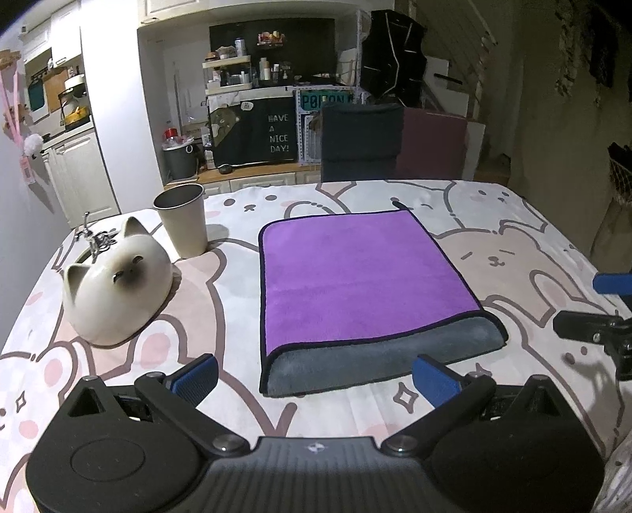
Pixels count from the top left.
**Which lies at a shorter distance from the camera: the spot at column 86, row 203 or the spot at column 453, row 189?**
The spot at column 453, row 189

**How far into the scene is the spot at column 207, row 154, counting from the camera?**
Roughly 1.98m

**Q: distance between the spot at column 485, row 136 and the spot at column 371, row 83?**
Roughly 1.59m

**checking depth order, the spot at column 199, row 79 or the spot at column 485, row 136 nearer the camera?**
The spot at column 199, row 79

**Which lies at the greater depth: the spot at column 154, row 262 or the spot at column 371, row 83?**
The spot at column 371, row 83

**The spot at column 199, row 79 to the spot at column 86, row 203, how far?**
Roughly 1.35m

